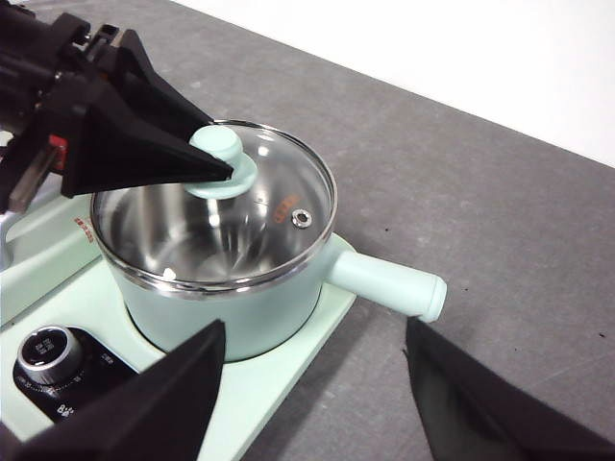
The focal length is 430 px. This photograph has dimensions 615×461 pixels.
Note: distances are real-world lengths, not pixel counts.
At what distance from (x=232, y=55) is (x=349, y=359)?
0.565m

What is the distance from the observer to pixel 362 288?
0.288 meters

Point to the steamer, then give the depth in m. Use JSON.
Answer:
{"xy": [280, 307], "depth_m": 0.276}

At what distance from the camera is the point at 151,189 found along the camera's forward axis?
28.4 centimetres

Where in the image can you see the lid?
(280,192)

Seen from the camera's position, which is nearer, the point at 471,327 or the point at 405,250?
the point at 471,327

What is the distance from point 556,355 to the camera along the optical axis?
38.7cm

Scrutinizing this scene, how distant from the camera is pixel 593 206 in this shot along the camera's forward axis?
20.84 inches

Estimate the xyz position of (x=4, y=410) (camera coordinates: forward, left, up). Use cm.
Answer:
(26.8, 19.3, -11.3)

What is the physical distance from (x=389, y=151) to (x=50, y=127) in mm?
444

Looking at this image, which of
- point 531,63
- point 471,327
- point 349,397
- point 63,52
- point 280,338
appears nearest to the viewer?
point 63,52

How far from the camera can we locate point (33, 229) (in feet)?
1.042

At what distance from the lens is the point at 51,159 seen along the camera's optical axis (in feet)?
0.652

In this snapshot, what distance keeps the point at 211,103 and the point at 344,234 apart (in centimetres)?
30.5

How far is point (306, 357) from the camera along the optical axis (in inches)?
12.24

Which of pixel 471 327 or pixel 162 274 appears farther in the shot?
pixel 471 327

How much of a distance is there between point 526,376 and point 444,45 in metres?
0.468

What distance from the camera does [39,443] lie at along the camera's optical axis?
0.068 m

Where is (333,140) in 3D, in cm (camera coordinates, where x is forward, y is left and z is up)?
(58.6, -2.5, 12.0)
